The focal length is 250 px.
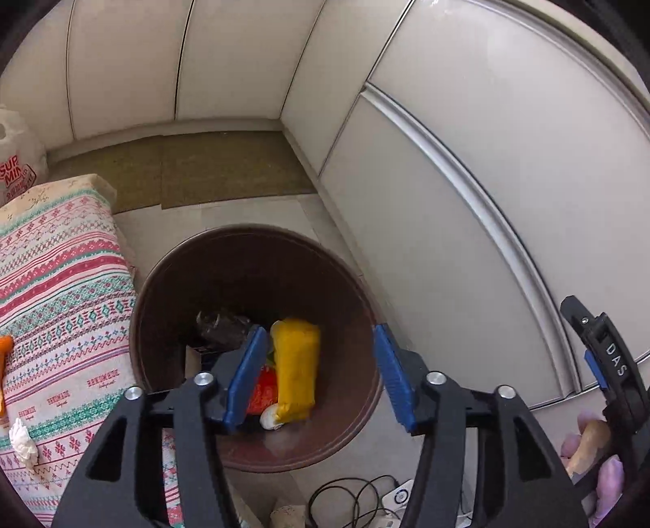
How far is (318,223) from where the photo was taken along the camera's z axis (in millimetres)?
745

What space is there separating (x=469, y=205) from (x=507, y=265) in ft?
0.367

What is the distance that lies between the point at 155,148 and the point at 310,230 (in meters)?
0.642

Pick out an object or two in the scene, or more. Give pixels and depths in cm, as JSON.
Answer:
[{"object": "bin", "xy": [163, 292], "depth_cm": 22.4}, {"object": "yellow wrapper", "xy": [295, 366], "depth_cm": 33.9}]

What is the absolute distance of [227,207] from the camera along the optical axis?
0.658 m

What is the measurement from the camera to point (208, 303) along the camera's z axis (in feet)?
1.077

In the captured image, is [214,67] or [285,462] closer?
[285,462]

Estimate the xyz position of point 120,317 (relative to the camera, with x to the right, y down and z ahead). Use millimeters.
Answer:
(-211, 52, 199)

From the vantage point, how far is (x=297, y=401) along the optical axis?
0.315 m

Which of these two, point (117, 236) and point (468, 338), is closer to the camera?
point (117, 236)

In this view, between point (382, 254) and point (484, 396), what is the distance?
493 mm

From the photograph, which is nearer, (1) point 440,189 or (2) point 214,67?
(1) point 440,189

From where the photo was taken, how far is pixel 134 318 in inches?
7.04

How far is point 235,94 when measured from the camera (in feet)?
2.257

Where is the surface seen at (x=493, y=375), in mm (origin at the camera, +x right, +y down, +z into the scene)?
(307, 190, 336)

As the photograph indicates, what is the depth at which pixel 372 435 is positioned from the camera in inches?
18.36

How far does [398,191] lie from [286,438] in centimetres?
46.8

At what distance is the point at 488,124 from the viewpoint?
0.272 m
